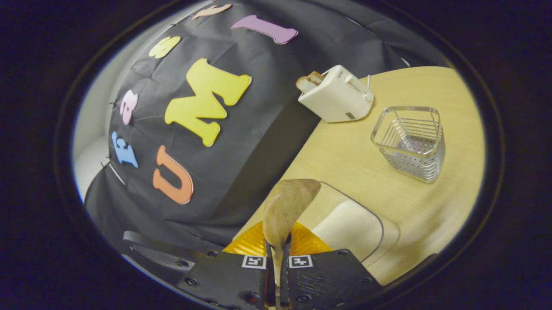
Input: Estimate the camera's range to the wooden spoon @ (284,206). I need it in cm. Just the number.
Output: 9.3
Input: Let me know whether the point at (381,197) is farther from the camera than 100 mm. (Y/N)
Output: Y
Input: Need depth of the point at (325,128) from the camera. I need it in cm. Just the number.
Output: 52.6
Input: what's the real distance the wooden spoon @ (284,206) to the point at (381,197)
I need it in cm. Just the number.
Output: 23.0
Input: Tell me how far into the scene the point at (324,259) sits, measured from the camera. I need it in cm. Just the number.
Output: 6.3
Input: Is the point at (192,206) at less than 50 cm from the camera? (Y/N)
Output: N
